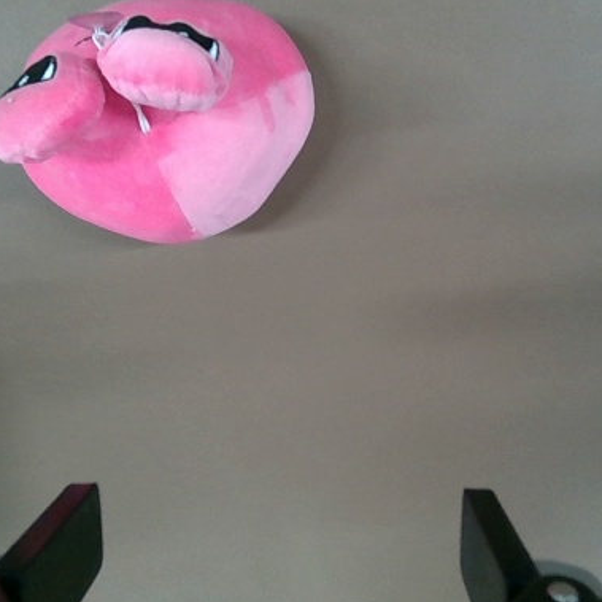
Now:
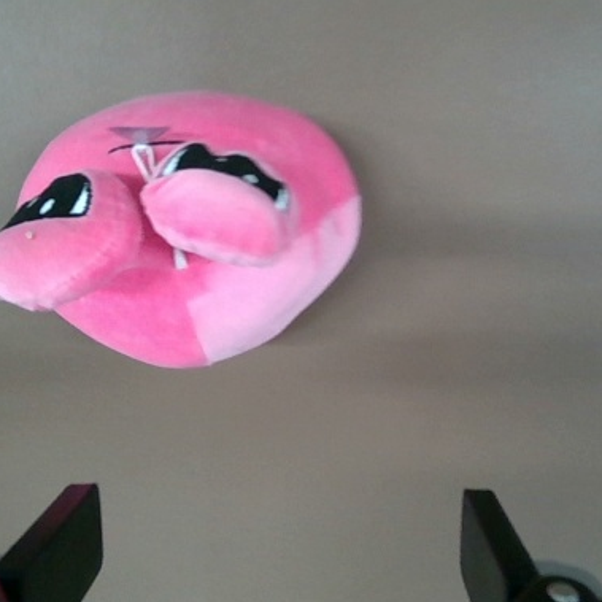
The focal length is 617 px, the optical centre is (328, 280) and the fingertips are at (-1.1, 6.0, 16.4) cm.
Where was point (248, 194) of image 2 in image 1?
[179, 41]
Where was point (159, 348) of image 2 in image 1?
[144, 214]
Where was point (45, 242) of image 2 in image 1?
[22, 102]
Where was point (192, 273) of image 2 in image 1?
[157, 135]
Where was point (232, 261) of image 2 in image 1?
[176, 102]
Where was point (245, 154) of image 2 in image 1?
[183, 22]
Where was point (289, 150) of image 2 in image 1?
[233, 28]
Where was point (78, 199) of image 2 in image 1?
[47, 70]
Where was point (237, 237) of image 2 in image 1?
[173, 76]
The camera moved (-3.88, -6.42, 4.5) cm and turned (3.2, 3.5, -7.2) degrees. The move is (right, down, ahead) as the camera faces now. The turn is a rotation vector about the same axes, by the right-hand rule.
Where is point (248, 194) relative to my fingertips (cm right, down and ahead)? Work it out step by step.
Match in image 1: (179, 41)
Lens distortion: small
Corrected for the turn = (179, 41) rotated by (-3.2, -3.5, 7.2) degrees = (171, 58)
Shift in y = 58 - 194 = -136 px
Pixels from centre = 58 - 280 = -222 px
Depth = (focal length × move down - pixels from centre × move ahead) / shift = (617 × (-6.42) - (-222) × 4.5) / (-136) = (-3961.14 - (-999)) / (-136) = -2962.14 / (-136) = 21.8 cm
Right of the camera = (x - centre x) × depth / focal length = (248 - 328) × 21.8 / 617 = -2.8 cm
Down from the camera = (y - centre y) × depth / focal length = (194 - 280) × 21.8 / 617 = -3.0 cm
Offset = (right, down, depth) - fingertips = (-2.8, -3.0, 21.8) - (-1.1, 6.0, 16.4) = (-1.7, -9.0, 5.4) cm
Is that point where the fingertips would close? no
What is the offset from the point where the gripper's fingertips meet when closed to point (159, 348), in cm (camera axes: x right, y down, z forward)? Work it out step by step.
Match in image 1: (144, 214)
Lens distortion: small
Corrected for the turn = (144, 214) rotated by (-3.2, -3.5, 7.2) degrees = (111, 222)
Shift in y = 222 - 348 = -126 px
Pixels from centre = 222 - 280 = -58 px
Depth = (focal length × move down - pixels from centre × move ahead) / shift = (617 × (-6.42) - (-58) × 4.5) / (-126) = (-3961.14 - (-261)) / (-126) = -3700.14 / (-126) = 29.4 cm
Right of the camera = (x - centre x) × depth / focal length = (159 - 328) × 29.4 / 617 = -8.1 cm
Down from the camera = (y - centre y) × depth / focal length = (348 - 280) × 29.4 / 617 = 3.2 cm
Offset = (right, down, depth) - fingertips = (-8.1, 3.2, 29.4) - (-1.1, 6.0, 16.4) = (-7.0, -2.8, 13.0) cm
Is that point where the fingertips would close? no
